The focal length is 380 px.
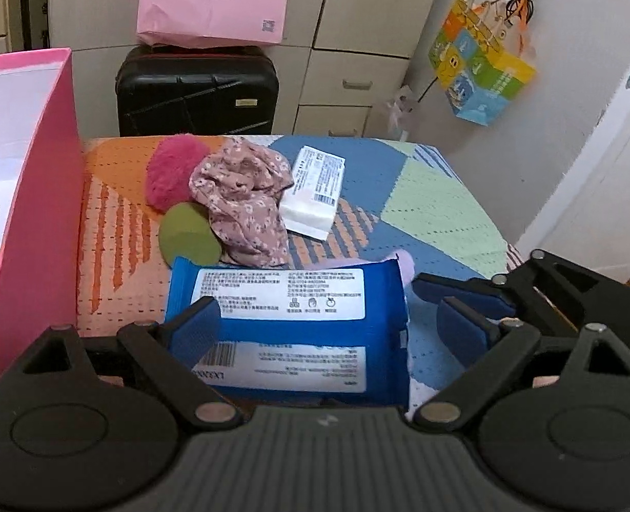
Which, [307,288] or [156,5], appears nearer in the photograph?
[307,288]

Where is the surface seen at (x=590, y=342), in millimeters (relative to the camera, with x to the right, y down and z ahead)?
(68, 24, 76)

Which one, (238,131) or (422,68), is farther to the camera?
(422,68)

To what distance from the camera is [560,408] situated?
0.186 feet

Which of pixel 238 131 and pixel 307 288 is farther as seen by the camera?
pixel 238 131

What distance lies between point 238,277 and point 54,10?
0.876 metres

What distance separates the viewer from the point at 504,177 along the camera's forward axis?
0.804 m

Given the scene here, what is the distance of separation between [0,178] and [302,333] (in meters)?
0.269

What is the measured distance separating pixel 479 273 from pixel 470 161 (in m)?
0.712

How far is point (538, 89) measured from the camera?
25.98 inches

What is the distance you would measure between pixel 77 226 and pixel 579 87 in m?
0.818

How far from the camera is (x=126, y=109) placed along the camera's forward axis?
0.670 meters

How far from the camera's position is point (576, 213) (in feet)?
2.460

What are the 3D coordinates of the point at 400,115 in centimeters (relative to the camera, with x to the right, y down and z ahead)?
(26.0, -42.5, 109.2)

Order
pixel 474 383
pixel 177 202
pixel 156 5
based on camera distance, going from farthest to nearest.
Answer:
pixel 156 5 > pixel 177 202 > pixel 474 383

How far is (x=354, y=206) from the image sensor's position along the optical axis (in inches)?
12.43

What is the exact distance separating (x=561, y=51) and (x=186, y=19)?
2.544 ft

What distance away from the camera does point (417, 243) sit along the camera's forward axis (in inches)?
11.97

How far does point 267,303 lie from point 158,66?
685mm

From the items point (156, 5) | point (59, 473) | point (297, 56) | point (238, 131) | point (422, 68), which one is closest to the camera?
point (59, 473)

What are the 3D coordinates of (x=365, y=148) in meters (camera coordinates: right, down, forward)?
(0.052, -0.111, 0.382)

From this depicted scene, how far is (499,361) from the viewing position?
0.256ft

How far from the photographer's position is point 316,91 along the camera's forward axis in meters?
1.053
